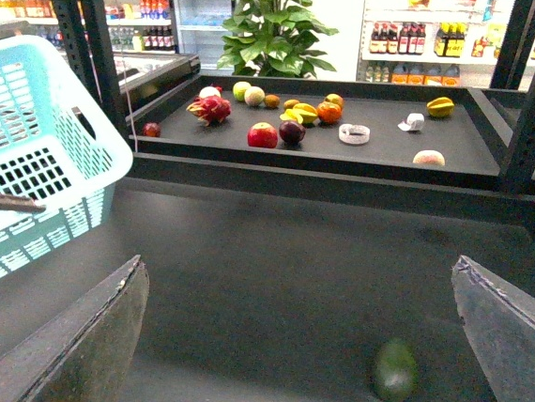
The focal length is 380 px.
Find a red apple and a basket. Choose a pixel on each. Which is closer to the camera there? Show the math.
Red apple: pixel (262, 136), depth ≈ 113.4 cm
Basket: pixel (28, 146), depth ≈ 58.2 cm
Depths: 58.2 < 113.4
Answer: basket
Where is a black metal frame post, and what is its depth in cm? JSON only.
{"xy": [510, 72], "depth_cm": 166.1}
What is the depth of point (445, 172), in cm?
90.6
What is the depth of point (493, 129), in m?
1.127
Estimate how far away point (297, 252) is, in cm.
76.8
